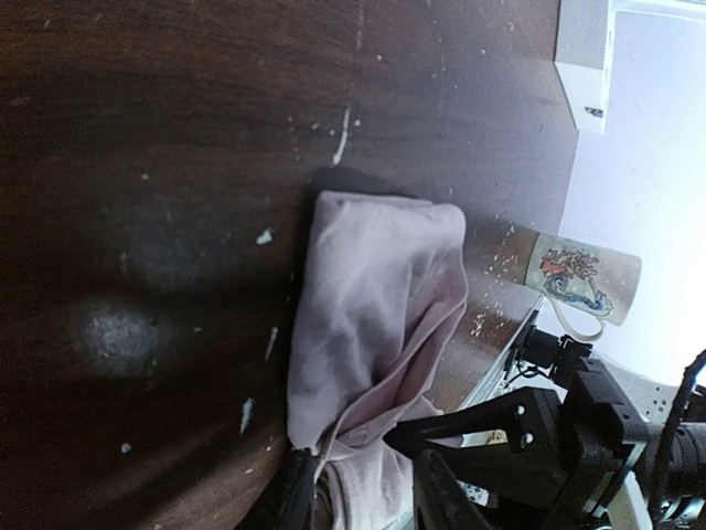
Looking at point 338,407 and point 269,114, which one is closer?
point 269,114

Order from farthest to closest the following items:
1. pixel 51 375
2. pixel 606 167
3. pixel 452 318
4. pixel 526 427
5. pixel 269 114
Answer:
pixel 606 167
pixel 452 318
pixel 526 427
pixel 269 114
pixel 51 375

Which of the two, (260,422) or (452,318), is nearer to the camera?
(260,422)

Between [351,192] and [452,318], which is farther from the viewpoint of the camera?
[452,318]

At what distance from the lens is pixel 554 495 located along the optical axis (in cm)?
11.5

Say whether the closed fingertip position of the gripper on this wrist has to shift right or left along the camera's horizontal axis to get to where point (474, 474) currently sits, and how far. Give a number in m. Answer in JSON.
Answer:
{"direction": "right", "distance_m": 0.043}

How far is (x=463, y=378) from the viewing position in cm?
31.7

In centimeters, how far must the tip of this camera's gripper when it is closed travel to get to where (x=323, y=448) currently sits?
3.2

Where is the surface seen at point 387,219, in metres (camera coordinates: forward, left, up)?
(0.108, -0.007, 0.017)

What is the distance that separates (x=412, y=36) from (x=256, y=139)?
0.067m

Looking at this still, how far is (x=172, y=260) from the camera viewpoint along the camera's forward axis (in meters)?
0.065

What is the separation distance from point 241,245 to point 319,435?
0.074 metres

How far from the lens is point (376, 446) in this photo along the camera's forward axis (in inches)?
5.57

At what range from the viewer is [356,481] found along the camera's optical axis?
12.7cm

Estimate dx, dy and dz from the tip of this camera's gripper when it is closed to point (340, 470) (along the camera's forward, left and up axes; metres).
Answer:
(0.031, 0.010, -0.020)

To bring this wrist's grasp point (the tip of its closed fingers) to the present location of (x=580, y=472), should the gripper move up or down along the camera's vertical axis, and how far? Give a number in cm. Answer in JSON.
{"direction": "down", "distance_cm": 2.0}

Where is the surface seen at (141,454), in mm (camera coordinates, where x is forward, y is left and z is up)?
(68, 51, -41)

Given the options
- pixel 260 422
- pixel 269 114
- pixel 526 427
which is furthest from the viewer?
pixel 526 427

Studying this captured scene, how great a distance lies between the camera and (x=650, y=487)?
0.357 ft

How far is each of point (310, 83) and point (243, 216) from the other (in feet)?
0.113

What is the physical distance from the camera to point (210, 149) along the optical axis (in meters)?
0.063

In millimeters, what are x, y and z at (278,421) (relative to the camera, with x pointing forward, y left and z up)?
(109, 27, -46)

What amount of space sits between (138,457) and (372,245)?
84mm

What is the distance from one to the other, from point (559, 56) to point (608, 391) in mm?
307

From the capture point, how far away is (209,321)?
76mm

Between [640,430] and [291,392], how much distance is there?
0.129m

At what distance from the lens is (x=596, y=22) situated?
243mm
